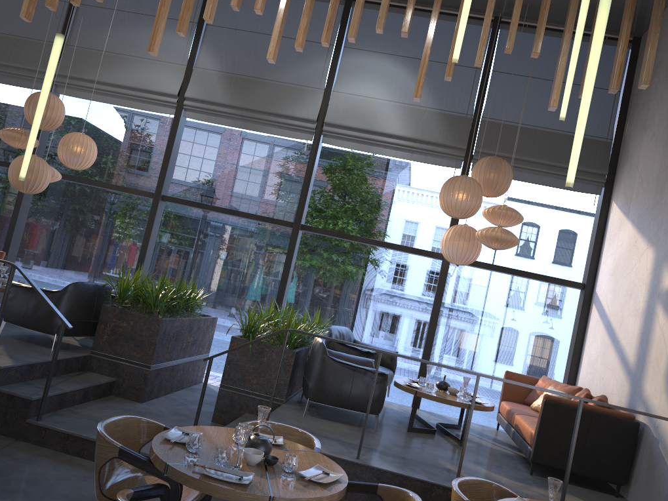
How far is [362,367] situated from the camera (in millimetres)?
5534

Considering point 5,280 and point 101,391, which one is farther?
point 5,280

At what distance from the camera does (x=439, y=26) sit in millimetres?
8014

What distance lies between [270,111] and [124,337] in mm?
3701

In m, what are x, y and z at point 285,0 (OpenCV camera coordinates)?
(-0.45, -2.29, 5.33)

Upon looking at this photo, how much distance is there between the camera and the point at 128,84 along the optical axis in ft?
27.6

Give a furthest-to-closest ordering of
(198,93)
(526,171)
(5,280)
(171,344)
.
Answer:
(198,93) > (526,171) > (5,280) > (171,344)

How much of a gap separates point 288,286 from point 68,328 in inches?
140

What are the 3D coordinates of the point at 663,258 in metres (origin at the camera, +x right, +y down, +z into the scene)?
(3.10, 0.07, 5.48)

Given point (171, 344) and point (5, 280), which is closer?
point (171, 344)

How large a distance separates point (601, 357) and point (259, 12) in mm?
5176

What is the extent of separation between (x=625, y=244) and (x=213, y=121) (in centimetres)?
559

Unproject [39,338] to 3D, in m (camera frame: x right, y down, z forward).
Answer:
(-3.28, 0.97, 6.47)

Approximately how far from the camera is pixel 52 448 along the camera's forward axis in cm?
473

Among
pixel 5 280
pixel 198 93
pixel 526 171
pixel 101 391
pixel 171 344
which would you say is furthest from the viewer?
pixel 198 93

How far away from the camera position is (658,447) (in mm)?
4769

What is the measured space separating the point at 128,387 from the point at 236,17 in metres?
5.38

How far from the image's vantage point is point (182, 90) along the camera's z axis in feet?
27.4

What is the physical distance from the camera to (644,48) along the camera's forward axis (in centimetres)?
743

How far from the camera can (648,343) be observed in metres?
5.40

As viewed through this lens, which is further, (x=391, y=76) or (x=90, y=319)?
(x=391, y=76)

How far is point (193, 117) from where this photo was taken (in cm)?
834

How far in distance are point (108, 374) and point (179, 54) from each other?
15.6 ft
